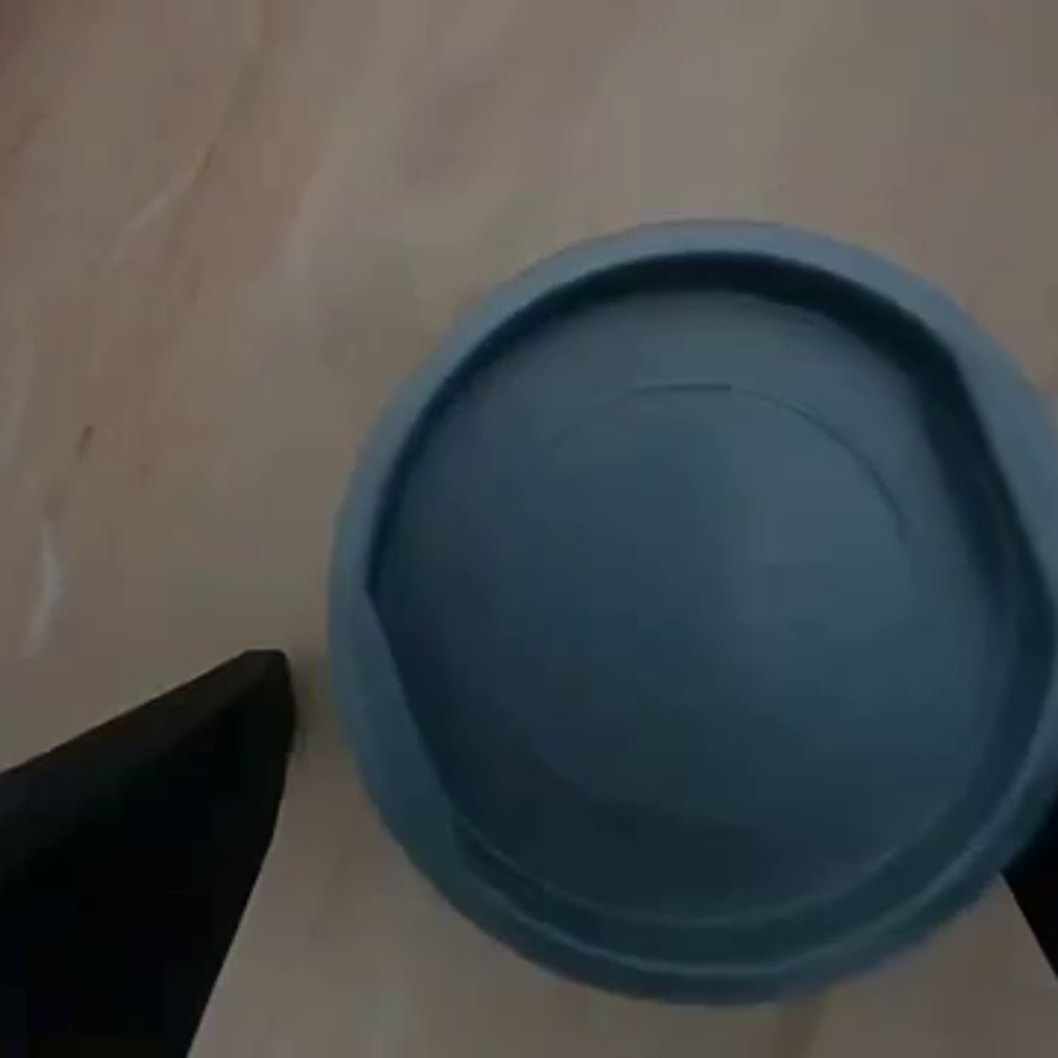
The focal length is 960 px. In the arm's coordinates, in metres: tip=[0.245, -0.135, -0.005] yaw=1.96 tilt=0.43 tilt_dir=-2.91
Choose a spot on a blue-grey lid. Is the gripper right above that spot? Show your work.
Blue-grey lid: at (715, 603)
Spot straight below the gripper: (638, 702)
Offset right in the picture ≈ 0.005 m
Offset up in the picture ≈ 0.011 m
Picture right, in the arm's axes = (cos(yaw), sin(yaw)) = (cos(1.96), sin(1.96)) = (-0.379, 0.925)
Picture up, in the arm's axes = (-sin(yaw), cos(yaw)) = (-0.925, -0.379)
Move = offset right × picture right + offset up × picture up = 0.005 × (-0.379, 0.925) + 0.011 × (-0.925, -0.379) = (-0.012, 0.000) m
New position = tip + move = (0.245, -0.135) + (-0.012, 0.000) = (0.233, -0.135) m
Length of the move = √((-0.012)² + 0.000²) = 0.012 m
Lined up (within 0.02 m)? 0.012 < 0.02, so yes
